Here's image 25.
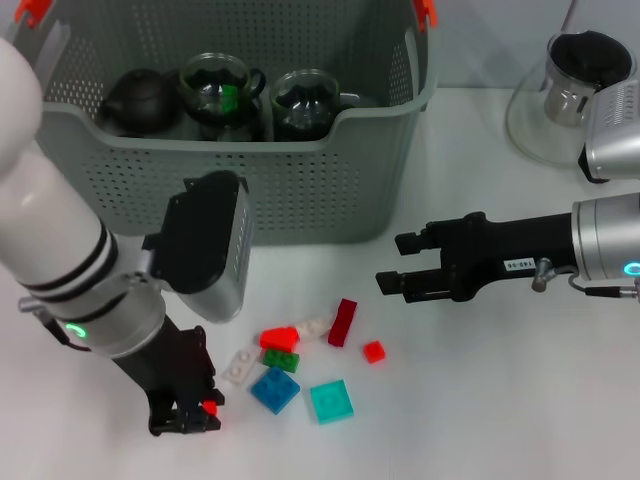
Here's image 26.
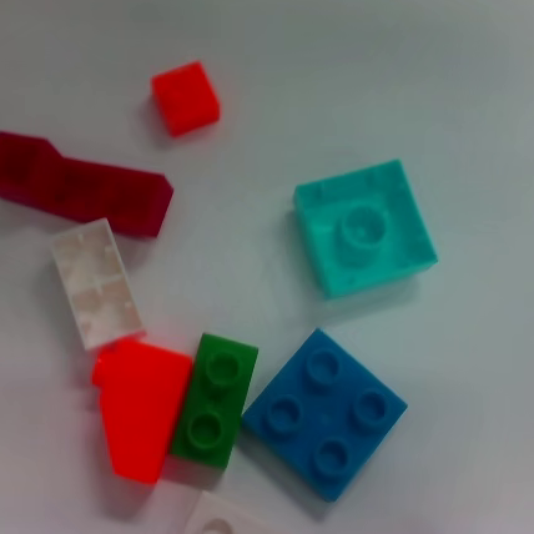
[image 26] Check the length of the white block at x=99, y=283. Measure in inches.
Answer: 1.2
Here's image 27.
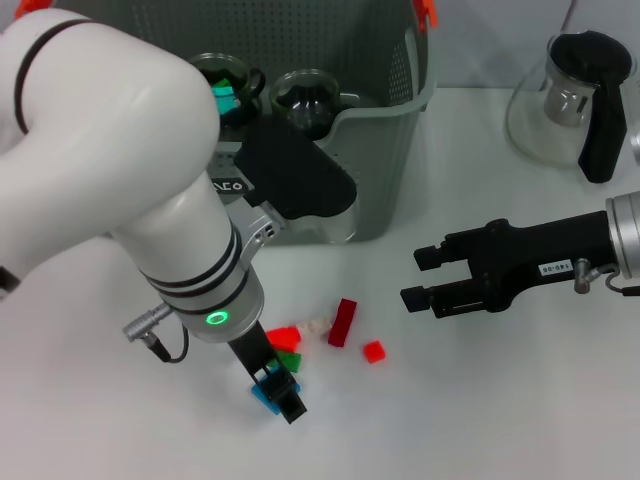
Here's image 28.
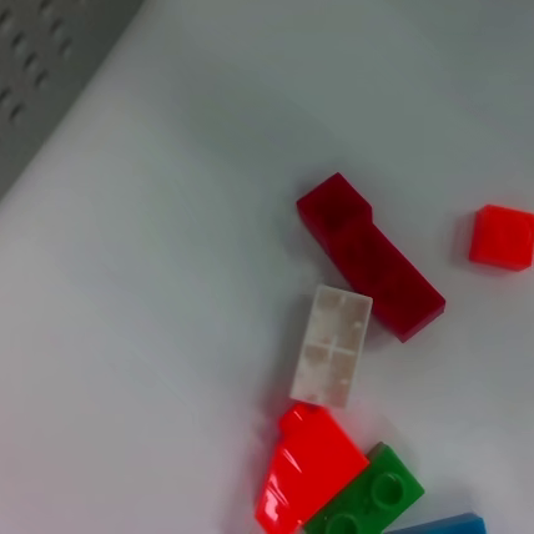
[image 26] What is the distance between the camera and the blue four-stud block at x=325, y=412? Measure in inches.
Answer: 7.6
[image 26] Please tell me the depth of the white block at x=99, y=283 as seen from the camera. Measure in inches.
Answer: 7.7
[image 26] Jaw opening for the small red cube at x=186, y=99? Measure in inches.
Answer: 0.7
